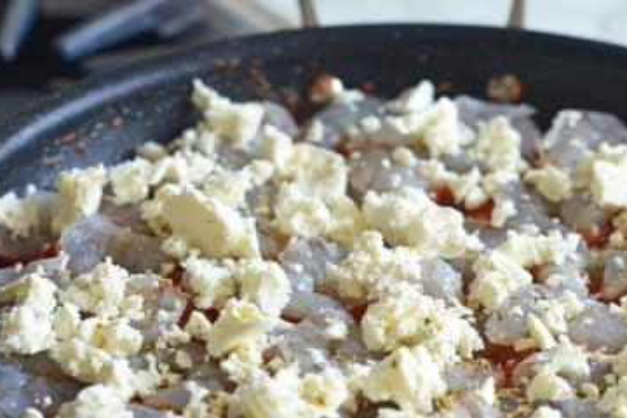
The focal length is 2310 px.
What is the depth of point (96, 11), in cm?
88.5
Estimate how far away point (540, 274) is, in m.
0.672
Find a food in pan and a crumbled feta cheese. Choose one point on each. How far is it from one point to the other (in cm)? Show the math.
Food in pan: pixel (410, 323), depth: about 63.1 cm
Crumbled feta cheese: pixel (417, 223), depth: about 67.5 cm
Difference in the image plane: about 2.9 cm
Depth difference = 67.5 - 63.1 = 4.4 cm
Straight-line distance = sqrt(difference in the image plane^2 + depth difference^2) = sqrt(2.9^2 + 4.4^2) = 5.3 cm
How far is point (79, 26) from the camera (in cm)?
86.5
